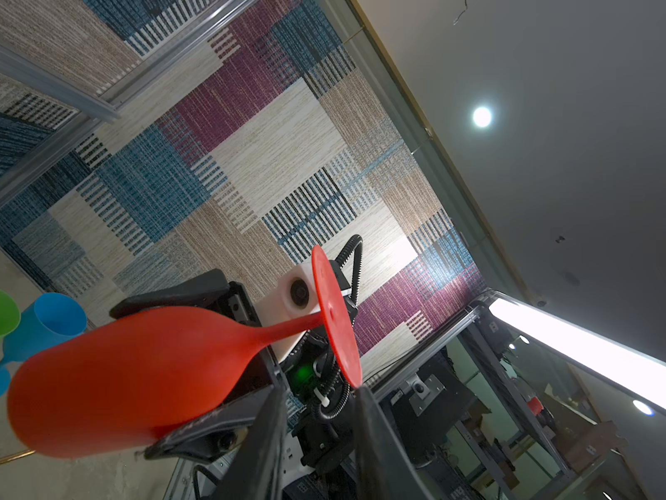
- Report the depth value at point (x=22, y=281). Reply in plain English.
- In this image, the depth of point (x=22, y=281) is roughly 60.2 cm.
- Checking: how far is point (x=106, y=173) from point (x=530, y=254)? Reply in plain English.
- Point (x=106, y=173) and point (x=530, y=254) sit about 303.6 cm from each other.
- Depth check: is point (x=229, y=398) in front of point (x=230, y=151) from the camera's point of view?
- Yes.
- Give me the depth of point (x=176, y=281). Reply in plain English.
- The depth of point (x=176, y=281) is 74.0 cm.
